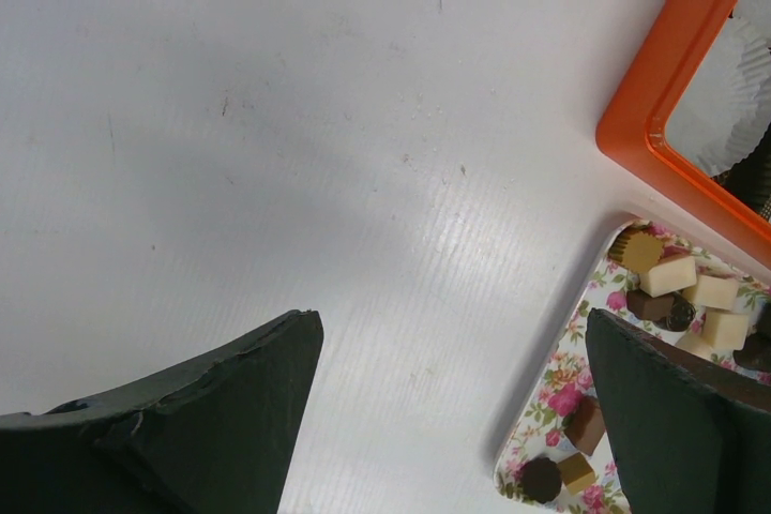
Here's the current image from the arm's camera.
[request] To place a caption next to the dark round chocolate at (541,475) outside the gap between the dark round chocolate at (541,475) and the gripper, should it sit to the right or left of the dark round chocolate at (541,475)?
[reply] Right.
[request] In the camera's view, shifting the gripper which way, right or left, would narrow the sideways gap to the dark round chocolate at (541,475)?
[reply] Right.
